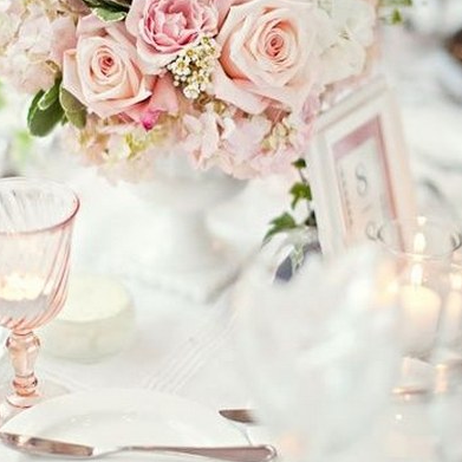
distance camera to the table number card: 4.7 ft.
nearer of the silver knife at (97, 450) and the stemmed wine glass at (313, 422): The stemmed wine glass.
